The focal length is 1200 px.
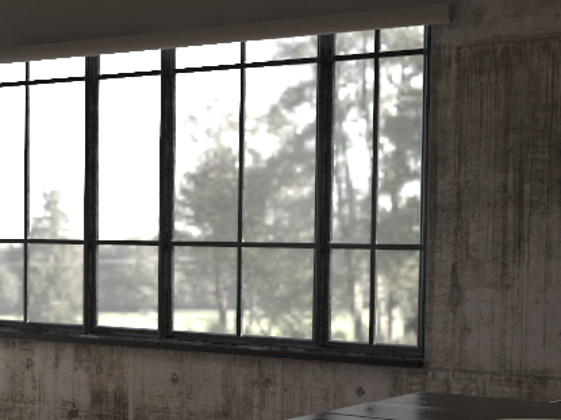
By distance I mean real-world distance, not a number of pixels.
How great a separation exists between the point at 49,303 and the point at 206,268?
1.29 meters

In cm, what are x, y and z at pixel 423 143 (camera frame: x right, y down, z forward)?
(76, -35, 638)

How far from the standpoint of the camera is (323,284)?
6.68m

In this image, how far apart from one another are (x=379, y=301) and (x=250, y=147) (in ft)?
4.01

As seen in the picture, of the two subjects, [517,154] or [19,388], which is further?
[19,388]

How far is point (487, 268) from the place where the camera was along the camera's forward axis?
6.05 m

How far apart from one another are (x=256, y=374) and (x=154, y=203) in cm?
130

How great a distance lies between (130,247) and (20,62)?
1533mm

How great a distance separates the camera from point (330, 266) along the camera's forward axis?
6678 mm

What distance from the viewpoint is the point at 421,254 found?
6358mm

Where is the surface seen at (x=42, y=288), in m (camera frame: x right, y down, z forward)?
(-1.56, 0.52, 7.88)

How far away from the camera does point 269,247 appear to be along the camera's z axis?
690 cm

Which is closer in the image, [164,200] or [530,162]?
[530,162]

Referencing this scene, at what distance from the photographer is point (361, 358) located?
6374 millimetres

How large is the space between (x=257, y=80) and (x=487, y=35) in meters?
1.48

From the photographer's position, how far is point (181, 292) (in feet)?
23.8

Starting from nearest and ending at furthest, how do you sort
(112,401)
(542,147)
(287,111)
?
(542,147), (287,111), (112,401)

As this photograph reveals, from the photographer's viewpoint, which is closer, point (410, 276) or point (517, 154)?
point (517, 154)

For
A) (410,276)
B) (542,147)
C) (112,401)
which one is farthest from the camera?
(112,401)

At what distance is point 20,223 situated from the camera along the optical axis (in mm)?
7998

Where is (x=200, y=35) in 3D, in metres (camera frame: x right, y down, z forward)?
(-0.45, -0.98, 6.91)

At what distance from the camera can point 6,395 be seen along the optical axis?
7891mm

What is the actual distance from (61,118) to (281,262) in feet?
6.34
